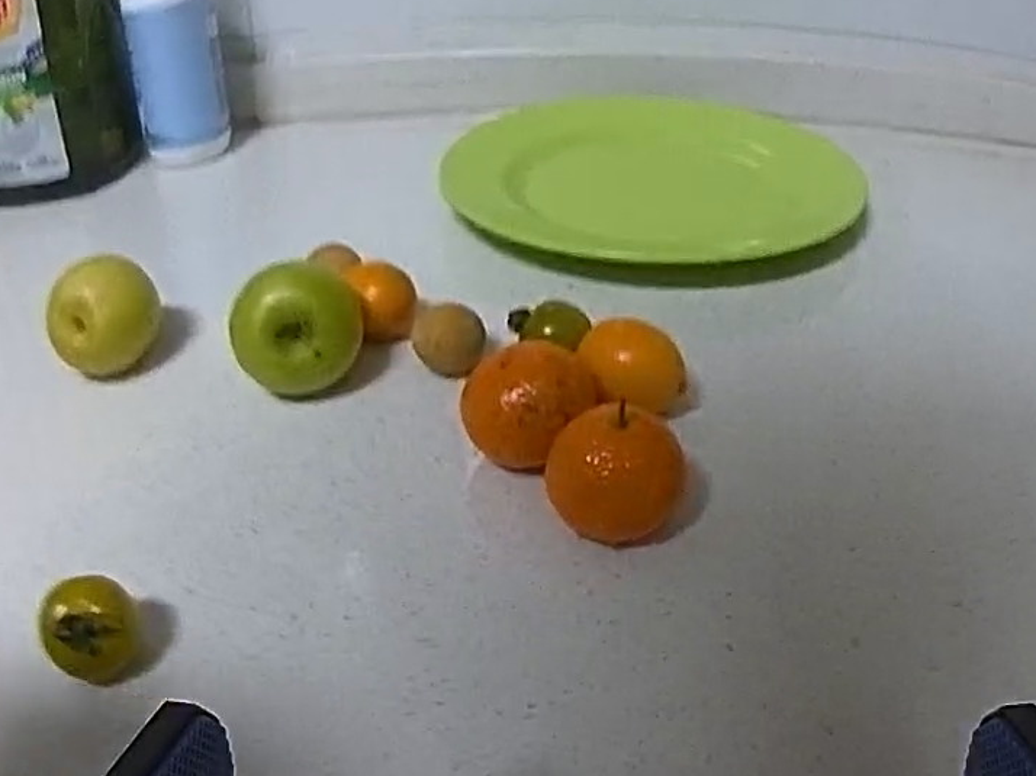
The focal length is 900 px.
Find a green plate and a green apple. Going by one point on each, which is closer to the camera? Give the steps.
Green plate: at (605, 180), depth ~ 47.2 cm
Green apple: at (292, 325), depth ~ 30.3 cm
Depths: 30.3 < 47.2
Answer: green apple
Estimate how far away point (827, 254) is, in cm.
42.1
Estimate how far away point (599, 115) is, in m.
0.52
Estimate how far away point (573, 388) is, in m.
0.28
